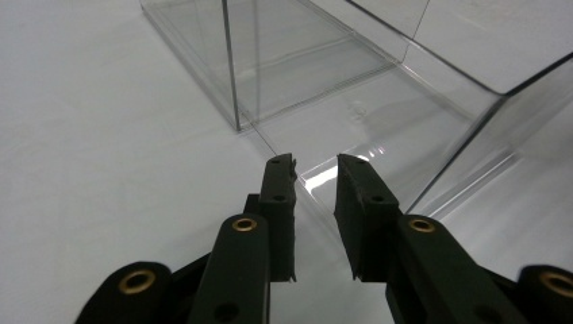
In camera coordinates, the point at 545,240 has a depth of 151 mm.
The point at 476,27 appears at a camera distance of 301 mm.
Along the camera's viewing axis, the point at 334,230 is 148 mm out.
